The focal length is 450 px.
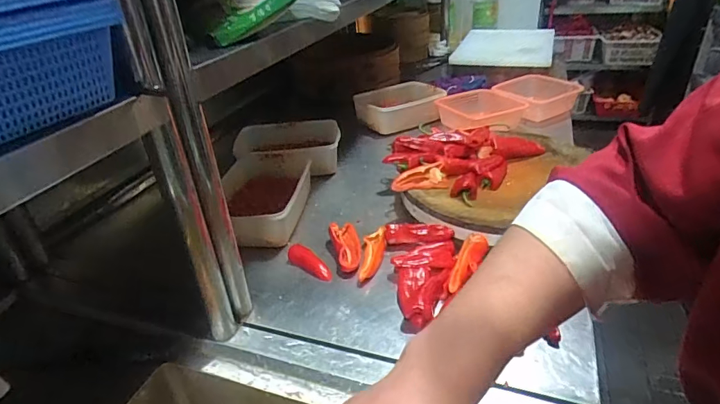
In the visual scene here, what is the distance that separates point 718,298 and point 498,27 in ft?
6.642

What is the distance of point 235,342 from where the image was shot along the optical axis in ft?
2.242

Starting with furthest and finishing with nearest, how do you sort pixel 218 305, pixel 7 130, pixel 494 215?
pixel 494 215 → pixel 218 305 → pixel 7 130

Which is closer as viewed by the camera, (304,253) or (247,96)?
(304,253)

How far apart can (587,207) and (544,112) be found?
1111 mm

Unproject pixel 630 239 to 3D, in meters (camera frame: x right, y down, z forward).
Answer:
(0.184, 0.025, 0.307)

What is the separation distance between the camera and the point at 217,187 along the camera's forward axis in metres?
0.640

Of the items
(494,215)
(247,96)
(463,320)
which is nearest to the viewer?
(463,320)

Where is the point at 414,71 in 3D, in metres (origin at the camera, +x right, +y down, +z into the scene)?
(0.230, -0.549, 1.896)

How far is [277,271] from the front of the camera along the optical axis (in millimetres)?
829

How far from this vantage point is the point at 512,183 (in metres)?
0.918

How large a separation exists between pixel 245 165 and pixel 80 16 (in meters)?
0.699

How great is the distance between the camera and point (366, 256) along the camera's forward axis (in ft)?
2.701

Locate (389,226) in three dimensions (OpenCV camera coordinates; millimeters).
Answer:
(55, 47, 844)

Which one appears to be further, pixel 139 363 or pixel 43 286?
pixel 43 286

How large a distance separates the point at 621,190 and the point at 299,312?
54.0 cm

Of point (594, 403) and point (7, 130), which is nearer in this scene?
point (7, 130)

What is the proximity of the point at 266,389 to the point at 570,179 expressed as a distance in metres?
0.494

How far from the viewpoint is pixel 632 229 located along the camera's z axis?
303mm

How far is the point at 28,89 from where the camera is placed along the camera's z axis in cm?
36.5

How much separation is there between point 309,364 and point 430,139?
57.6 centimetres

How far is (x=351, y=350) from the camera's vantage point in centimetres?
65.2

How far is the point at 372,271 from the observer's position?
0.782m
